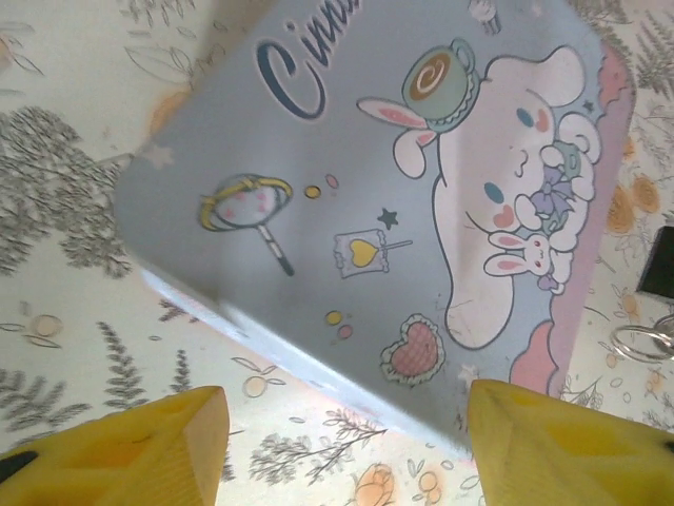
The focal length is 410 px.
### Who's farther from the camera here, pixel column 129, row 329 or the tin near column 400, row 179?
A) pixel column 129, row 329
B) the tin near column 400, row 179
A

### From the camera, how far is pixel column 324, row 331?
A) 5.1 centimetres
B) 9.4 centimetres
B

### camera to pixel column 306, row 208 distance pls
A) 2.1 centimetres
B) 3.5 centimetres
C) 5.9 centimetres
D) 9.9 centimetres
D

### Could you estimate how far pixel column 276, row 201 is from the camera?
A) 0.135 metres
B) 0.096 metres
B

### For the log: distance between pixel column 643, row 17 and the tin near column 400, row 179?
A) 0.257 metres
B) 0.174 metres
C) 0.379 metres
C

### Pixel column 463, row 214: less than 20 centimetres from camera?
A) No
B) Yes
B

